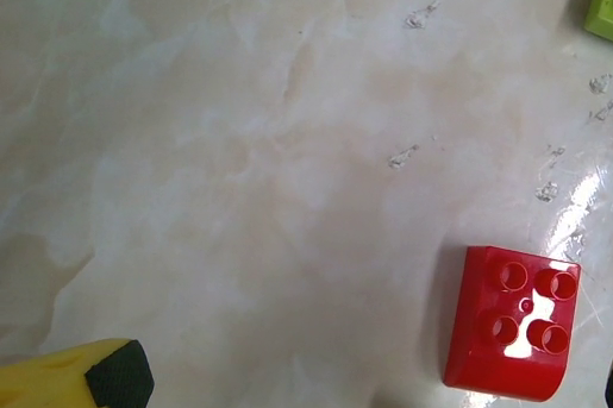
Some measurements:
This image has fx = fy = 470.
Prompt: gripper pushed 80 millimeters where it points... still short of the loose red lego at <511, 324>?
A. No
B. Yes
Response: A.

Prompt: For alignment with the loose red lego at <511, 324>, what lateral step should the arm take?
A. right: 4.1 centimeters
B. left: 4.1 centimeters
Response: A.

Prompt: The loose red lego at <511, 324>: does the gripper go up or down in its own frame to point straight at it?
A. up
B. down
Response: B.

